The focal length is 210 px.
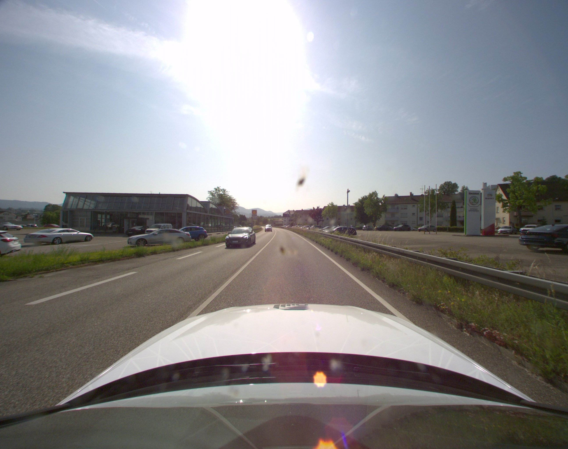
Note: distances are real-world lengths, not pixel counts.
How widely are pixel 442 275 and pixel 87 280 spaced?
9913mm

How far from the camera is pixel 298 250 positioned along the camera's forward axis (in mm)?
13112

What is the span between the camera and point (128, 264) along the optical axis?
939 centimetres

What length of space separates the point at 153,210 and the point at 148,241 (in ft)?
72.4

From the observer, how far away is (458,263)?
13.1ft

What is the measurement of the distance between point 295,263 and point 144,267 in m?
6.18

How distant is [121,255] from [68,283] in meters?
5.11

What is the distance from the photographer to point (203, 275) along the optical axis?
6.85 m

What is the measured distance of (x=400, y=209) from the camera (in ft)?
237

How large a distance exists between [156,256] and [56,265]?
411 cm

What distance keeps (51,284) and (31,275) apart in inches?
81.6

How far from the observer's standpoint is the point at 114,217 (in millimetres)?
34155

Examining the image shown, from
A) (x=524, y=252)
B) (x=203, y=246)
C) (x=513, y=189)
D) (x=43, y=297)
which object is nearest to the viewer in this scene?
(x=43, y=297)

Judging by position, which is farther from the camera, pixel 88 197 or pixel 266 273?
pixel 88 197

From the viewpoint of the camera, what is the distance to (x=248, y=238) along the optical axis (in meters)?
16.8

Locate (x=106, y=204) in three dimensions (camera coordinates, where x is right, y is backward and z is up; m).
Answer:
(-30.57, -35.82, 3.15)

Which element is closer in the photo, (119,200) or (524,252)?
(524,252)

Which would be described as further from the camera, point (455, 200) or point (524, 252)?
point (455, 200)

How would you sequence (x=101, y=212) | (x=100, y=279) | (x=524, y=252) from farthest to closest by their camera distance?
(x=101, y=212) > (x=524, y=252) > (x=100, y=279)

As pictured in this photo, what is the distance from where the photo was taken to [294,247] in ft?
47.8

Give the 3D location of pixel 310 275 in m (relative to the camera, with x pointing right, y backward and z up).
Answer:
(0.69, -6.45, -1.56)

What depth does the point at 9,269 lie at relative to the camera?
284 inches

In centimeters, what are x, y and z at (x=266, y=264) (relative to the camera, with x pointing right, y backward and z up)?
(-87, -856, -164)
